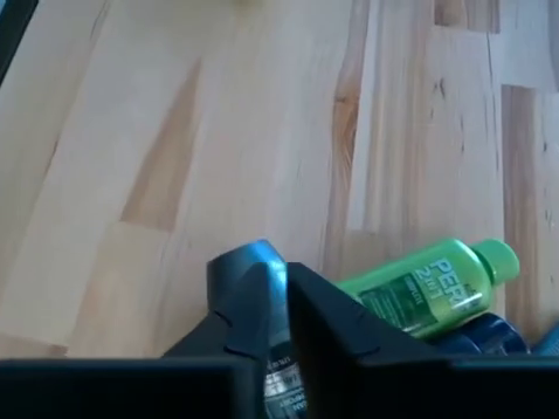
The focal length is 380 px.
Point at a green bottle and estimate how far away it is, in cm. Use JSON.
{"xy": [429, 290], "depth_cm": 17.2}
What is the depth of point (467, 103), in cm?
23.0
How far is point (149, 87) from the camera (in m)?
0.234
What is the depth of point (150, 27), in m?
0.248
